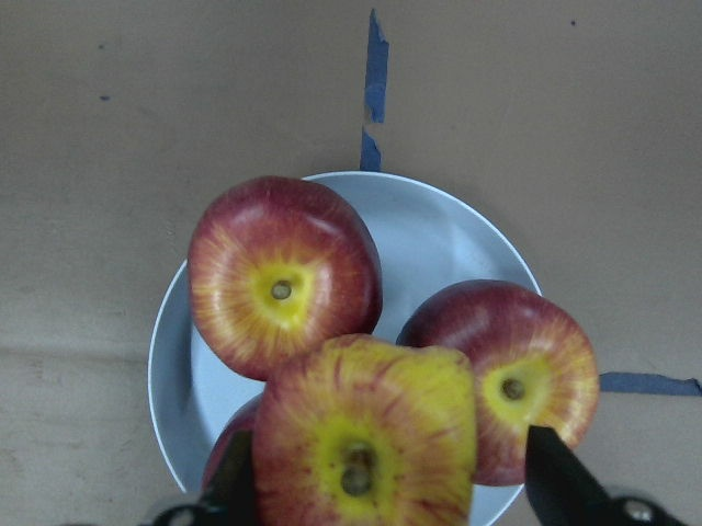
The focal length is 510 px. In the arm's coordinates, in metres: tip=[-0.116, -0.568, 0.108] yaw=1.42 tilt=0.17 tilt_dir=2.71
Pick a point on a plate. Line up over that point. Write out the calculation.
Plate: pixel (434, 243)
Where the gripper would land: (392, 450)
Offset right in the picture ≈ 0.033 m
Offset up in the picture ≈ 0.074 m
Picture right, in the arm's axes = (cos(yaw), sin(yaw)) = (cos(1.42), sin(1.42)) = (0.150, 0.989)
Picture up, in the arm's axes = (-sin(yaw), cos(yaw)) = (-0.989, 0.150)
Move = offset right × picture right + offset up × picture up = 0.033 × (0.150, 0.989) + 0.074 × (-0.989, 0.150) = (-0.068, 0.044) m
Target = tip + move = (-0.116, -0.568) + (-0.068, 0.044) = (-0.184, -0.524) m
Distance to move = √((-0.068)² + 0.044²) = 0.081 m
Lined up to begin with (within 0.02 m)? 0.081 ≥ 0.02, so no
